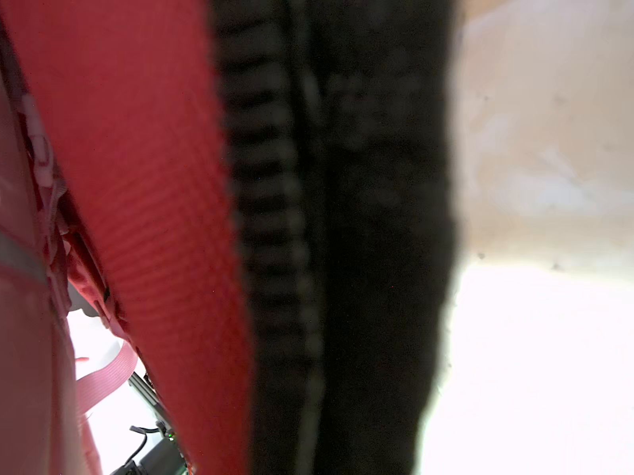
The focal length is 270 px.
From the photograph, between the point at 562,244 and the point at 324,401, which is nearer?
the point at 324,401

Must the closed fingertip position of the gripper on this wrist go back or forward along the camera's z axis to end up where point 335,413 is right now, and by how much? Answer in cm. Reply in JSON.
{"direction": "back", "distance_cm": 3.5}

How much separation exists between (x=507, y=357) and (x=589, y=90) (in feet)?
0.279

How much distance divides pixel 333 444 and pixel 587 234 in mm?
90

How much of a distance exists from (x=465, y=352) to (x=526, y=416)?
0.029 meters

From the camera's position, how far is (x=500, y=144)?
91mm

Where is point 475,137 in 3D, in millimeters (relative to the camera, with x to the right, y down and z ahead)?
(51, -31, 94)

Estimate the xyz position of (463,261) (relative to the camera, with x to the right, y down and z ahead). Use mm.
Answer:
(54, 8, 108)

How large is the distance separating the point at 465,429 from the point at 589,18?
5.73 inches

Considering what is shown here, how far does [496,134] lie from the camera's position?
91mm

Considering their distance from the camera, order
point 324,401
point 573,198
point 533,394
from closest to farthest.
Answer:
point 324,401 < point 573,198 < point 533,394

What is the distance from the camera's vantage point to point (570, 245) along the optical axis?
90mm

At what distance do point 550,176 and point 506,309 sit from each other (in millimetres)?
45

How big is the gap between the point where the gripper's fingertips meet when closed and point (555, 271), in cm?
9.4

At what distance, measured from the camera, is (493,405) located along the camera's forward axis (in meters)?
0.122

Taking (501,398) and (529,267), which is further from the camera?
(501,398)

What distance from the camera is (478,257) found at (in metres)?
0.105

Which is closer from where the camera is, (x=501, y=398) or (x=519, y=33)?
(x=519, y=33)

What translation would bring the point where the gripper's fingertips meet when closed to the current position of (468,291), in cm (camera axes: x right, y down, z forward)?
(6.9, -2.9, 1.6)

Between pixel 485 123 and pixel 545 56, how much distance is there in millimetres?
19

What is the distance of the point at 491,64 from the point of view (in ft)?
0.281

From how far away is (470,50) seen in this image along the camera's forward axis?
8.7 cm

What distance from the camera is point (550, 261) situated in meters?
0.094

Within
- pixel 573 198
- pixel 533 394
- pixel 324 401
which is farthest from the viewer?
pixel 533 394

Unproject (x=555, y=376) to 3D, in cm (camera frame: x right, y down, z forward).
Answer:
(8.2, 4.5, 10.5)

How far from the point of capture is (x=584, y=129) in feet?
0.265
